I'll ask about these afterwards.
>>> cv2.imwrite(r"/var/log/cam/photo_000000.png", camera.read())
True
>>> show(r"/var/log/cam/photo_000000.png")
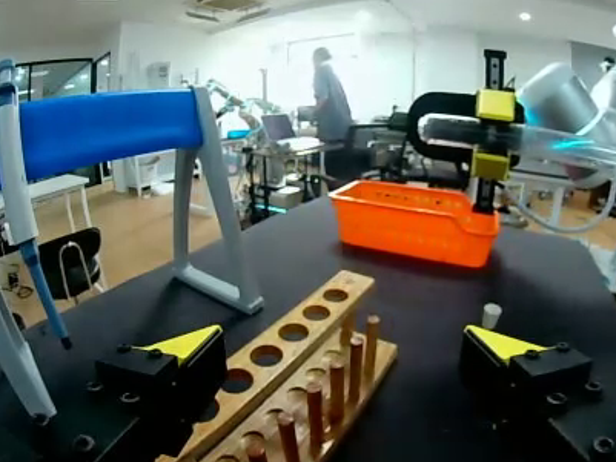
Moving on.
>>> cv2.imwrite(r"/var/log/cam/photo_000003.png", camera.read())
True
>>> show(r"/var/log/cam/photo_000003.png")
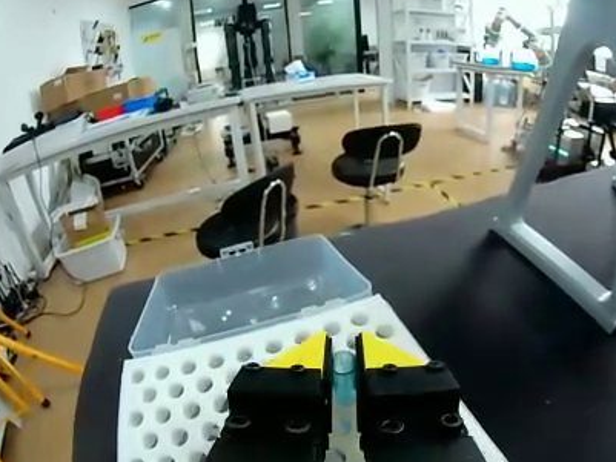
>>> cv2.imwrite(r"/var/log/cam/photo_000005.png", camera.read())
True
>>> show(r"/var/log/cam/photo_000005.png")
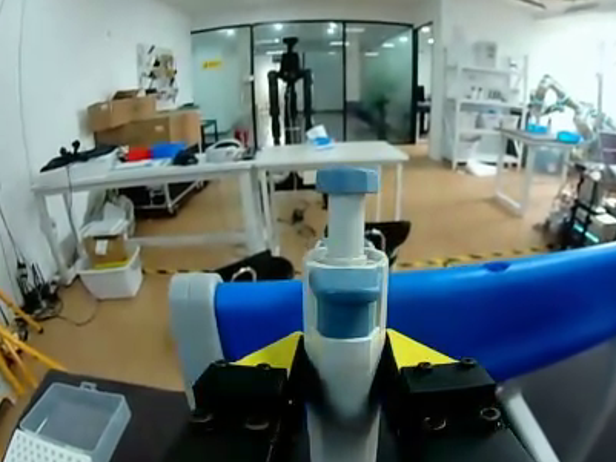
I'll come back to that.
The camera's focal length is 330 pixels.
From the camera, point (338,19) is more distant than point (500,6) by 1416 millimeters.
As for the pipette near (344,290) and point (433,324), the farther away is point (433,324).
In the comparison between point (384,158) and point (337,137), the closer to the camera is point (384,158).
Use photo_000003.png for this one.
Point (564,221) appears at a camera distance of 284 millimeters.
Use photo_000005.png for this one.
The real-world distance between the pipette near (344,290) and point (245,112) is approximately 5904 millimeters.
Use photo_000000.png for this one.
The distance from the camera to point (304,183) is 2910 millimeters.
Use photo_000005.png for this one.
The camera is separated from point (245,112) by 5488 millimeters.
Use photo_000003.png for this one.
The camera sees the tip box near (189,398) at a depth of 111 millimeters.
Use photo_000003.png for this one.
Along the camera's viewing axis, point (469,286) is 234 millimeters out.
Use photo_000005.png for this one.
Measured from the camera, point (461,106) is 3768 millimeters away.
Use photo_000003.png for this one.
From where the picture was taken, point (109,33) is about 3254 millimeters away.
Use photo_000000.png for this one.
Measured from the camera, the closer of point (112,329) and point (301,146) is point (112,329).
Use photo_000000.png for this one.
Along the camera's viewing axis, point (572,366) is 59 millimeters out.
